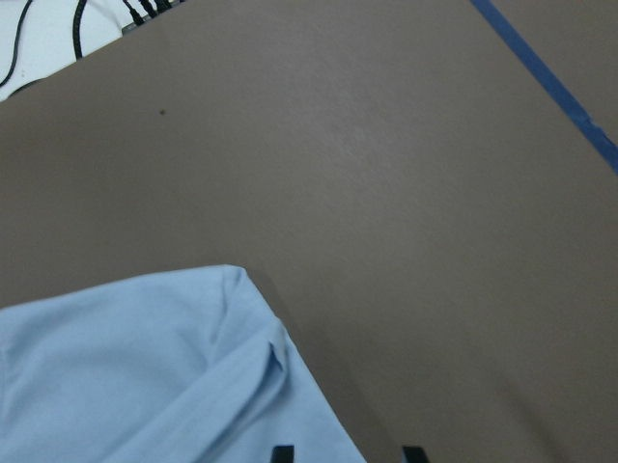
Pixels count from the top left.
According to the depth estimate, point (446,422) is 22cm from the camera.
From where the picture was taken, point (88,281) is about 27cm away.
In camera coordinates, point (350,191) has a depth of 26cm.
